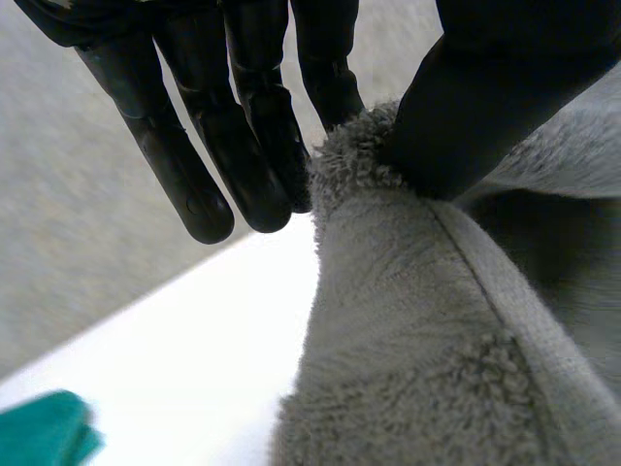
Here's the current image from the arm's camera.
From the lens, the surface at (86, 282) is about 61.2 centimetres away.
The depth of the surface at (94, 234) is 60.8 centimetres.
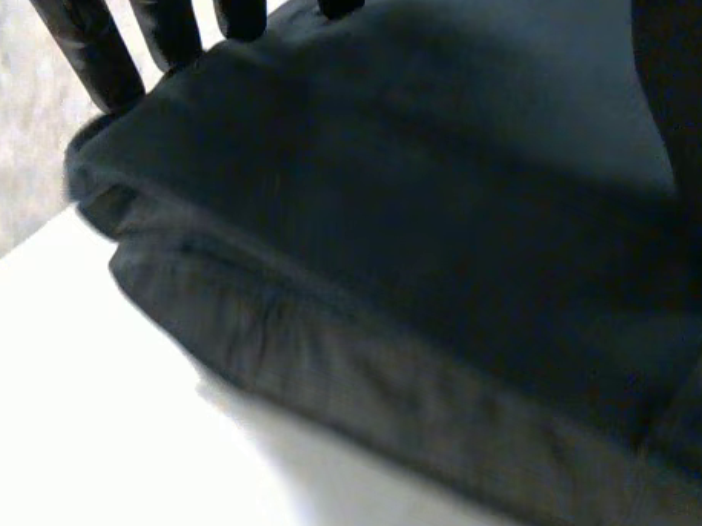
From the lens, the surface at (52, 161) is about 57.3 centimetres away.
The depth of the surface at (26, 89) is 55.2 centimetres.
